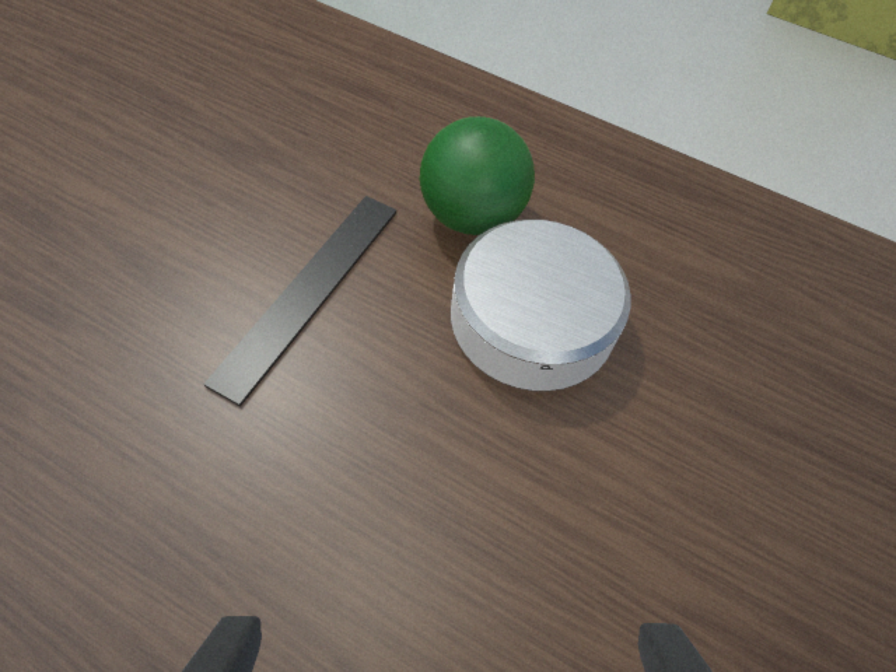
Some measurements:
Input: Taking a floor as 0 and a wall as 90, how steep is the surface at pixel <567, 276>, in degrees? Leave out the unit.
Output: 0
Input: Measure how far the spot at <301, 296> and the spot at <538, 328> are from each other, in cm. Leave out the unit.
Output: 12
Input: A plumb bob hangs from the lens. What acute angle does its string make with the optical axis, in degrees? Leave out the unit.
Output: 32
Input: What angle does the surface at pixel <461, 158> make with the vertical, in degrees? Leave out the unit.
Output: 55
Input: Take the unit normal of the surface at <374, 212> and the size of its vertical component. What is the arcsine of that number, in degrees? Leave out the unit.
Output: 90
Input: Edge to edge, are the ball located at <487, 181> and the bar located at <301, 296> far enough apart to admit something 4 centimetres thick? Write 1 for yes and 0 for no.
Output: 0
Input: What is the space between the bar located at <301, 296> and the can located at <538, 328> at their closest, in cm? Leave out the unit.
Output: 6
